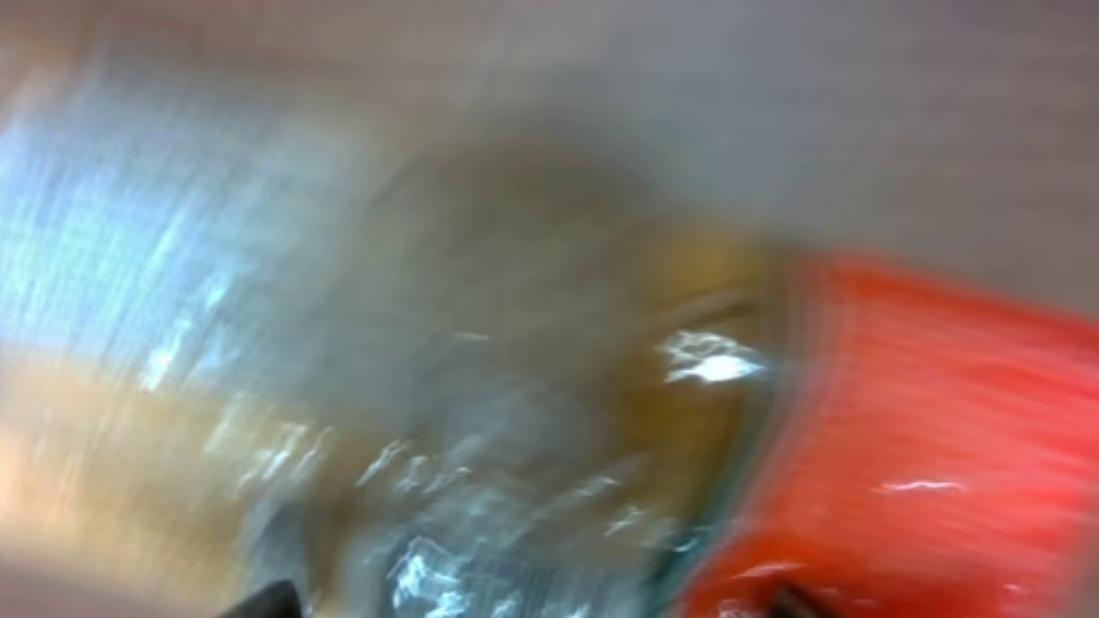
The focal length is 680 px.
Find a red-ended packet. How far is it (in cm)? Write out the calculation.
Pixel: (941, 498)
Edge pixels: (757, 477), (1071, 594)
Apparent size = √((1071 - 757)² + (594 - 477)²) = 335 px
Actual size ≈ 6.3 cm
Depth = focal length × actual size / apparent size = 680 × 6.3 / 335 = 12.8 cm
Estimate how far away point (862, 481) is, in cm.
12.1
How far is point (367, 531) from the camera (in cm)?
12.6
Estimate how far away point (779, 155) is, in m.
0.11
